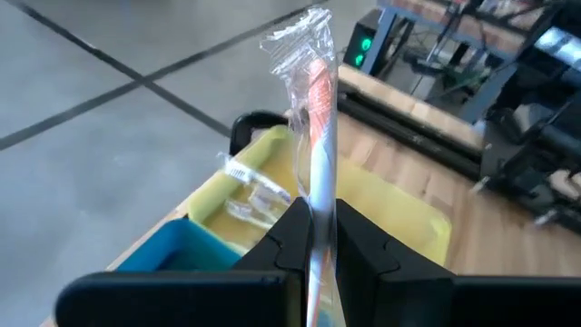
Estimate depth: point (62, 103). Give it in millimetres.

about 1665 mm

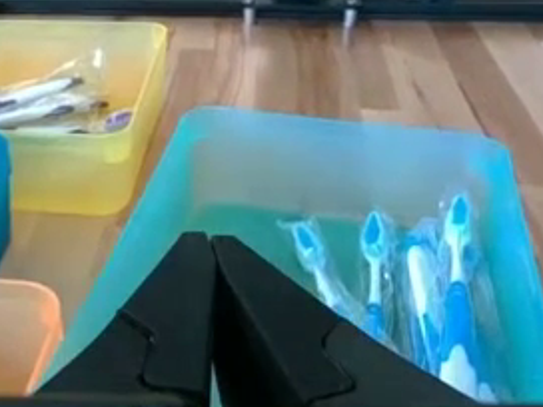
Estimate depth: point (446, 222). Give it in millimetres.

about 393 mm

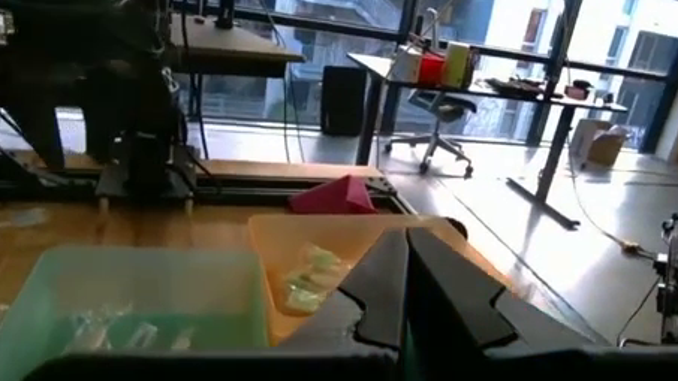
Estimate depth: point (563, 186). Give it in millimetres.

about 3607 mm

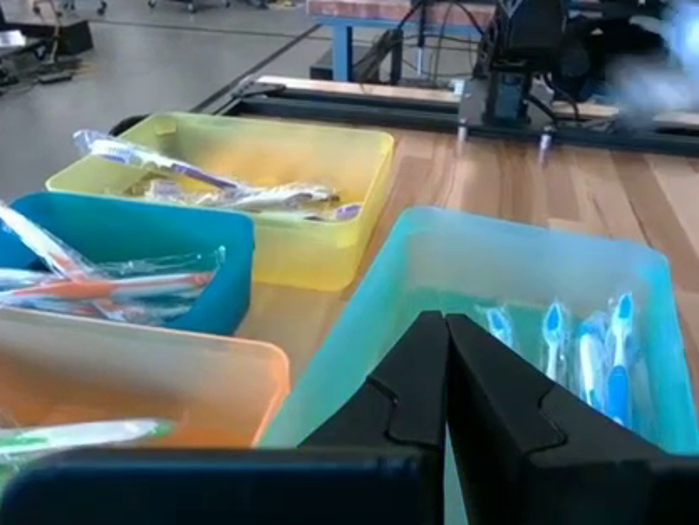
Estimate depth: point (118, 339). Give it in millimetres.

about 315 mm

